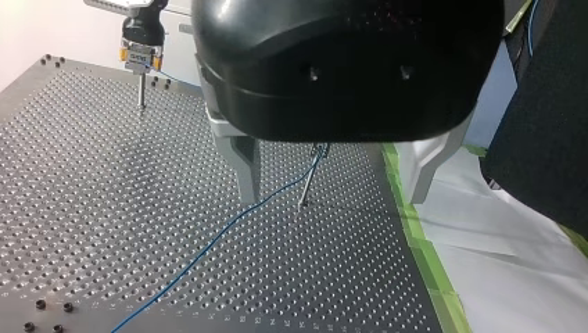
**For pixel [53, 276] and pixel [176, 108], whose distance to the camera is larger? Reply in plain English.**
Pixel [176, 108], I'd say.

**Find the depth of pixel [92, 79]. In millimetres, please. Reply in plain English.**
Its depth is about 945 mm.

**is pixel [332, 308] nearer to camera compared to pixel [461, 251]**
yes

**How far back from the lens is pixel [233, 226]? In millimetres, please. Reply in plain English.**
Estimated at 680 mm.

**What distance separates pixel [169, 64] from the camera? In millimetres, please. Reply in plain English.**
About 1375 mm from the camera.

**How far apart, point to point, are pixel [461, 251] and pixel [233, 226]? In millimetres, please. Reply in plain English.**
Approximately 423 mm.

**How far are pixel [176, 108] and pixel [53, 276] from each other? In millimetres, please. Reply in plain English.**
About 495 mm.

